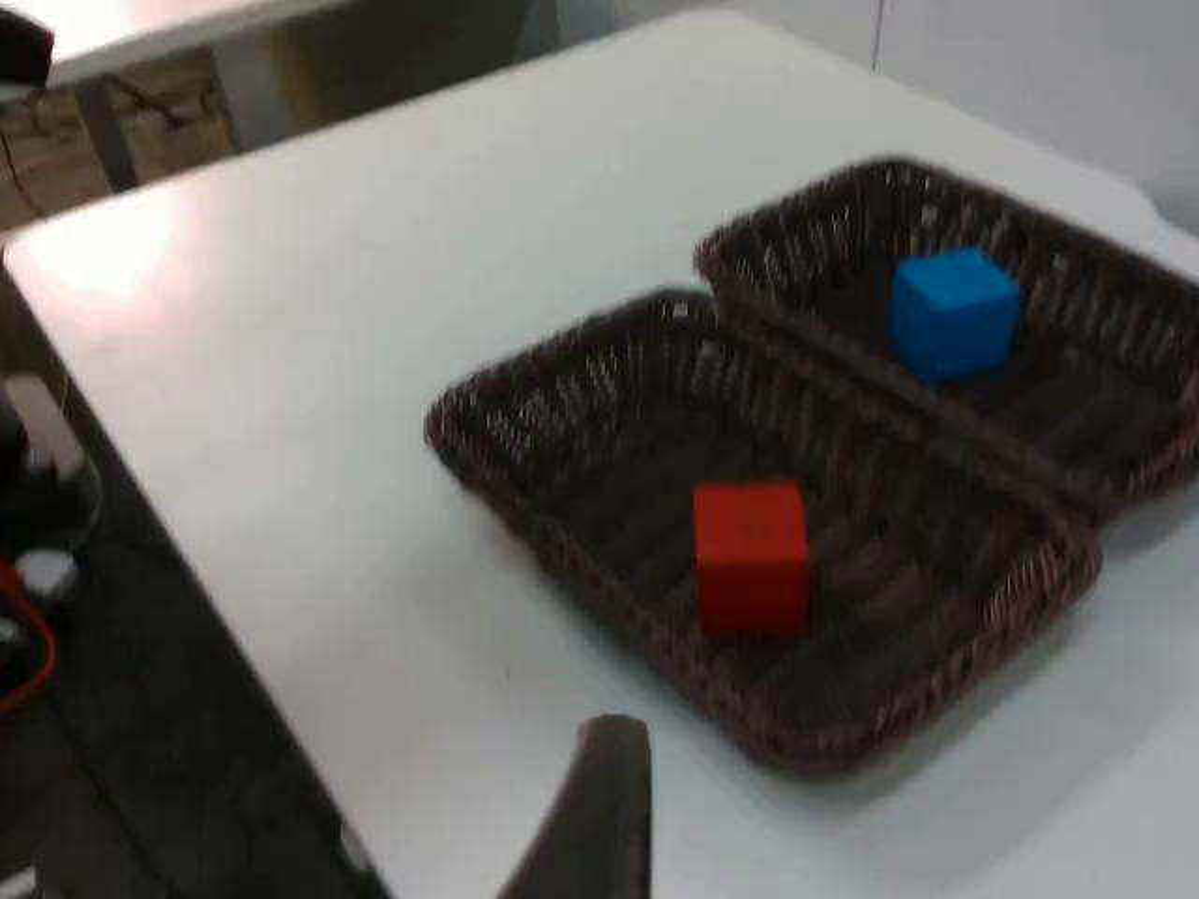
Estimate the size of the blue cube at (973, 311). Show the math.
Real span ≈ 7.0 cm
Edge pixels: (891, 326), (1020, 304)
Span in the image = sqrt((1020 - 891)^2 + (326 - 304)^2) = 131 px
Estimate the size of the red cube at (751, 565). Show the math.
Real span ≈ 6.7 cm
Edge pixels: (750, 484), (753, 632)
Span in the image = sqrt((753 - 750)^2 + (632 - 484)^2) = 148 px
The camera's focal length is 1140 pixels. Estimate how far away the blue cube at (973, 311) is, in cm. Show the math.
Distance = focal length * real span / span in the image = 1140 * 7.0 / 131 = 60.9 cm
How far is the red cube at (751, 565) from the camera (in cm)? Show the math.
Distance = focal length * real span / span in the image = 1140 * 6.7 / 148 = 51.6 cm
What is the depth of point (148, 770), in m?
1.37
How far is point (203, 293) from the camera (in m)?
0.78
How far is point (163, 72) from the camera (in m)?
2.61
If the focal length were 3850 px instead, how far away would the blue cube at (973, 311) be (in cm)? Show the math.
Distance = focal length * real span / span in the image = 3850 * 7.0 / 131 = 205.7 cm
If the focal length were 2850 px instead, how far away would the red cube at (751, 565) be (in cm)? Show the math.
Distance = focal length * real span / span in the image = 2850 * 6.7 / 148 = 129.0 cm
